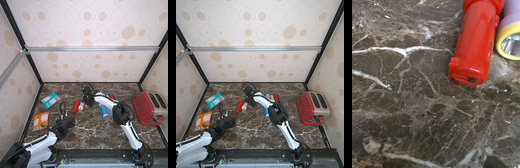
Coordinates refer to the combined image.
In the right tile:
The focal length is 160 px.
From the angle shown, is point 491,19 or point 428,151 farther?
point 491,19

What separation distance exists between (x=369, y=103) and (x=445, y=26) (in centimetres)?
13.3

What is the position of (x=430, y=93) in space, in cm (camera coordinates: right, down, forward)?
(-0.7, 0.9, 17.3)

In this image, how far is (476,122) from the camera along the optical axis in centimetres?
17.2

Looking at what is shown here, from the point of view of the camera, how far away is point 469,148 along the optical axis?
16.1 cm

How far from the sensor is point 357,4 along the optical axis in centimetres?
20.0

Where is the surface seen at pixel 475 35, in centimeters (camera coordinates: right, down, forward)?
(3.8, -4.6, 17.1)

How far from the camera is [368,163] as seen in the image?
0.136 m

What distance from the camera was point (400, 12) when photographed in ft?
0.684

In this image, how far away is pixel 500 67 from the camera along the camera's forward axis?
20.3 cm

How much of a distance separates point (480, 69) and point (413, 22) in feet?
0.346

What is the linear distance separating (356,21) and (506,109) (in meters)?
0.202

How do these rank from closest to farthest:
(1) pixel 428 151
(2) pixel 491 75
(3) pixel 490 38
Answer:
(1) pixel 428 151 → (3) pixel 490 38 → (2) pixel 491 75

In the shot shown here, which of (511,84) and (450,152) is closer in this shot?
(450,152)

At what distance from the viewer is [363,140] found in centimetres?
14.1

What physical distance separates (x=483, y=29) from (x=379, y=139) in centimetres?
14.7

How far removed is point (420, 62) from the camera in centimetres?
18.5
